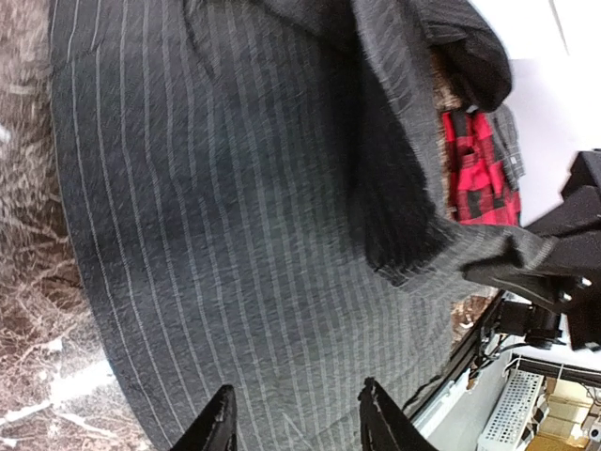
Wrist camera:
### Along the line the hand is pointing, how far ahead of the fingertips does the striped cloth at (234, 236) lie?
About 9.8 centimetres.

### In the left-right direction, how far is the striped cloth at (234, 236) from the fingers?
Left by 3.5 centimetres.

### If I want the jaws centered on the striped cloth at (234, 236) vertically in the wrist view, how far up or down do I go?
Up by 1.0 centimetres.

